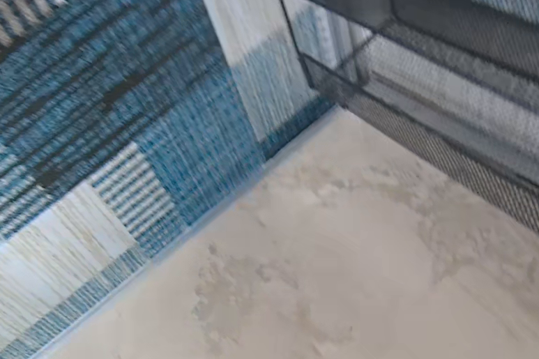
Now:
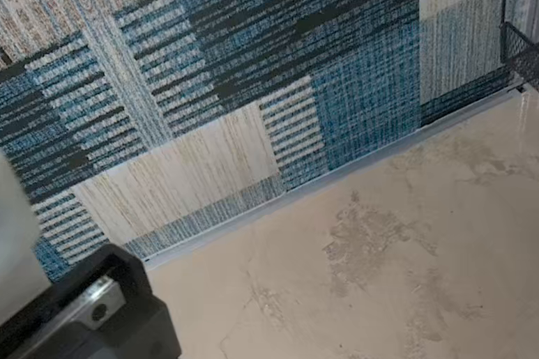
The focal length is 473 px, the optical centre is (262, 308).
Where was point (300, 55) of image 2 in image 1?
[117, 125]
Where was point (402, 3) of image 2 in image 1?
[206, 53]
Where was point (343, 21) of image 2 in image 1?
[152, 83]
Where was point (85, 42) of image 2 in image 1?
out of view
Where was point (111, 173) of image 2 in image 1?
out of view
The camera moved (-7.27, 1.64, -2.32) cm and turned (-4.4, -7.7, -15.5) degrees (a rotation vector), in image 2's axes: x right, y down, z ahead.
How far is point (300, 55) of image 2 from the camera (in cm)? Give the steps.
Same point in image 1: (117, 125)
Lens distortion: small, but non-square pixels can throw off triangulation
Depth ≈ 54.6 cm
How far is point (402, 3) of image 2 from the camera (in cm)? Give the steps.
Same point in image 1: (206, 53)
Lens distortion: small, but non-square pixels can throw off triangulation
Depth ≈ 53.5 cm
